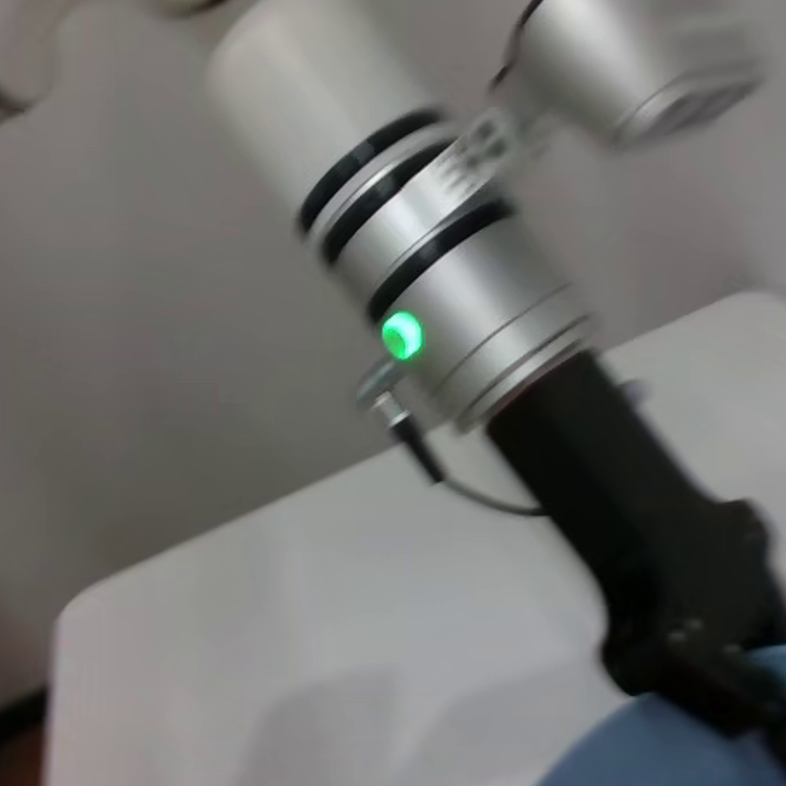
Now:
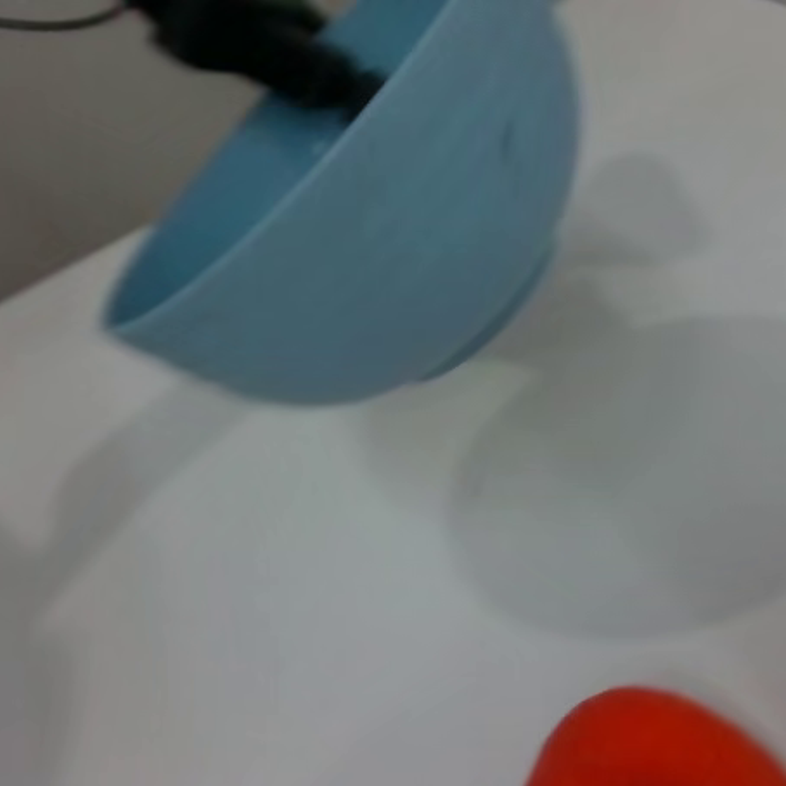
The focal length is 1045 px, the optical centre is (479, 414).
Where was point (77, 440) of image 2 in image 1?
[285, 666]
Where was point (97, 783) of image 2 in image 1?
out of view
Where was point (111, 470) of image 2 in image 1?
[317, 697]
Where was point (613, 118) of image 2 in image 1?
[750, 428]
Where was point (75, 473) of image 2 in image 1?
[285, 696]
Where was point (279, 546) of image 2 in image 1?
[471, 783]
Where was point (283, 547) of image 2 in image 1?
[474, 785]
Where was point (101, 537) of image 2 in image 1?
[312, 757]
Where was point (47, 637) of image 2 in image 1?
out of view
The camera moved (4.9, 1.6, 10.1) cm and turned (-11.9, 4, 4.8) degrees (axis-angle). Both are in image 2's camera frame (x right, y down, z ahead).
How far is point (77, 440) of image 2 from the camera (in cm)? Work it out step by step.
In image 1: (285, 666)
Lens distortion: small
Without the rotation = (285, 666) rotated by (11.9, -4, -4.8) degrees = (228, 464)
Disparity in x = 228 - 77 = 151 px
Pixels from centre = 228 - 479 = -251 px
Depth = (focal length * move right - pixels from centre * move ahead) / disparity = (1045 * 4.9 - (-251) * 10.1) / 151 = (5120.5 - (-2535.1)) / 151 = 7655.6 / 151 = 50.7 cm
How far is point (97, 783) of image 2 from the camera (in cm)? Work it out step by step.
In image 1: out of view, so can't triangulate
Depth ≈ 34.4 cm
